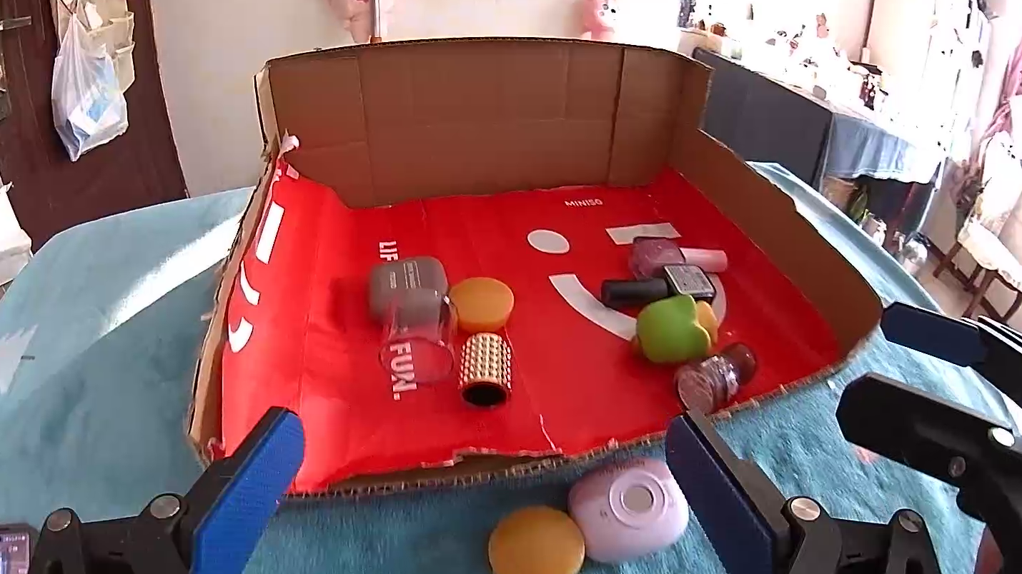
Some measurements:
- Is the gripper opening of 4.2 cm wide enough to fit around the gold studded metal cylinder? Format: JSON
- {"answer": true}
- To land on the lilac round case at (630, 510), should the gold studded metal cylinder move up or down on screen? Format: JSON
- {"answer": "down"}
